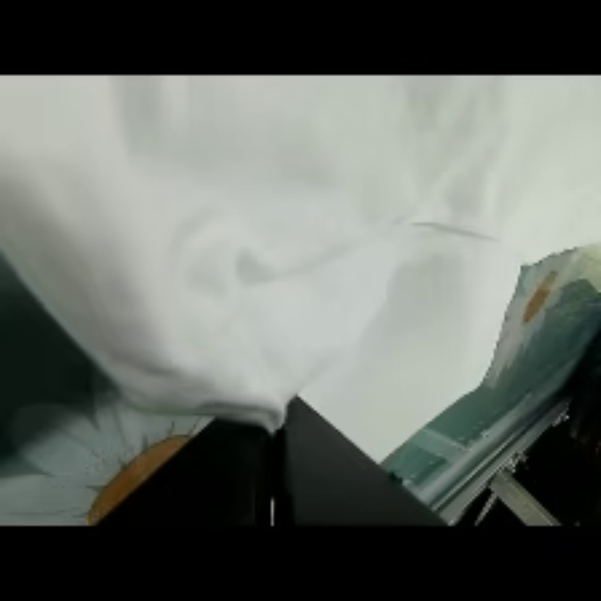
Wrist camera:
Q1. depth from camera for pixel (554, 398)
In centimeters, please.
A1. 69.3cm.

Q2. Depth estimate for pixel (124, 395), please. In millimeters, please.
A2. 147mm.

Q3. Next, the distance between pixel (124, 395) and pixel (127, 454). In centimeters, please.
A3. 1.9cm.

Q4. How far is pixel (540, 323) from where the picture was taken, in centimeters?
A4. 46.0cm.

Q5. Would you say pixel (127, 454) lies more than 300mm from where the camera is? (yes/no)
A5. No.

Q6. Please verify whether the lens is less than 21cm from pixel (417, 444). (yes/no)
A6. No.

